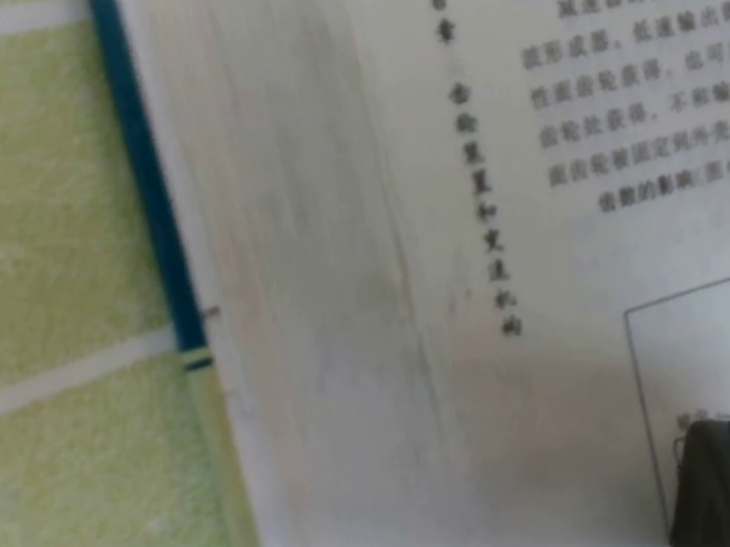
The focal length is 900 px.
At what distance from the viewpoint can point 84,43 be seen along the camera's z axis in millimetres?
118

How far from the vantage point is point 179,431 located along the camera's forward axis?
12.3 centimetres

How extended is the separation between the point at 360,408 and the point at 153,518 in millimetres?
33

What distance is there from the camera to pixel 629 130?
0.15 m

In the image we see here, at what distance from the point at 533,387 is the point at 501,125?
4.3cm

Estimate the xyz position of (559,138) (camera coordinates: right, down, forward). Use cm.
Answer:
(3.2, -2.2, 15.0)

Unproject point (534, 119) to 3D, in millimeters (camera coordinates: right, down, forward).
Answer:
(28, -25, 148)

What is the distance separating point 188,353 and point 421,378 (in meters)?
0.04

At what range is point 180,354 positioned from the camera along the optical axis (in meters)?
0.12

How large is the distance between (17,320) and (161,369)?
1.9cm

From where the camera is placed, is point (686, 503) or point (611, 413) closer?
point (686, 503)

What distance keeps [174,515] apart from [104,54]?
61 mm

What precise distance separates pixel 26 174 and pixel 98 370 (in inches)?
1.05

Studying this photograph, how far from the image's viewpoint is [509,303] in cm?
14.6

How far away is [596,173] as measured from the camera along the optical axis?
0.15 metres

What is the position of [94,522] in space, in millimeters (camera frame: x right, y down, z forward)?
(-35, 32, 119)

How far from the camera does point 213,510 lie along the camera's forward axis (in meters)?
0.12

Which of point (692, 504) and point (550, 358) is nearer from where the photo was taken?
point (692, 504)

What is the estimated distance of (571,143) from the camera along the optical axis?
0.15 m

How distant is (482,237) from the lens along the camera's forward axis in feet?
0.48
